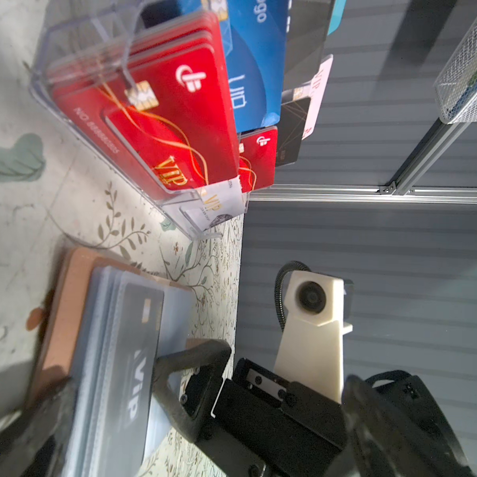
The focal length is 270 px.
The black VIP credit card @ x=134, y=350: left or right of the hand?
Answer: Left
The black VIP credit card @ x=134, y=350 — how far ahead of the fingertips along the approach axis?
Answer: 3.0 cm
